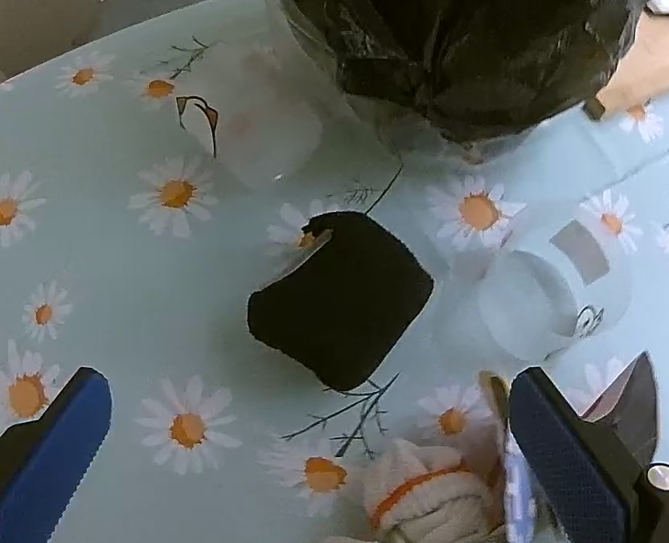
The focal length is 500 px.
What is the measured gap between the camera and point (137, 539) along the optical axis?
0.735ft

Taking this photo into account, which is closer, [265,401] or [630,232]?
[265,401]

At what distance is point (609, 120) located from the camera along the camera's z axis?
35.3 cm

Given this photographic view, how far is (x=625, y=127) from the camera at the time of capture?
0.352 metres

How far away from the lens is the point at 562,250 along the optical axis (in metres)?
0.304

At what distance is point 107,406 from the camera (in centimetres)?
10.7

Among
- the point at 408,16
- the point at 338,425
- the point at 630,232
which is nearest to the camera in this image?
the point at 408,16

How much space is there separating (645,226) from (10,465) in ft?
1.259

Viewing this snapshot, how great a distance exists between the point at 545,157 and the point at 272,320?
235 millimetres

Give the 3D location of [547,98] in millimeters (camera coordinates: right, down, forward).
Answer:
(105, -82, 216)

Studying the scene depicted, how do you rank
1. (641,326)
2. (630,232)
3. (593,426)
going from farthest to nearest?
(630,232) → (641,326) → (593,426)

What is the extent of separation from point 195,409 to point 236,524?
0.067 metres

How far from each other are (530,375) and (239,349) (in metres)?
0.190

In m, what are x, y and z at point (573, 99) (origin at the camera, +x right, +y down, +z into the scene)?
(0.122, -0.084, 0.218)

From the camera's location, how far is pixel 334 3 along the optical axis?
175 mm

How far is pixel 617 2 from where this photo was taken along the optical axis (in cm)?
17.0

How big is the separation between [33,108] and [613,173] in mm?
464

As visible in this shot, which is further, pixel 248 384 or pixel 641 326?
pixel 641 326

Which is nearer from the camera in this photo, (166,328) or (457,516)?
(457,516)

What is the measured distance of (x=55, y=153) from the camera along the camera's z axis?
0.316 meters

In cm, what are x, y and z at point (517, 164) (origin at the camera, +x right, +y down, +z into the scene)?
(13.0, -7.4, 32.8)

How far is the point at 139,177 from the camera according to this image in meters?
0.310

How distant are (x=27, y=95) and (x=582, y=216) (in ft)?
1.459
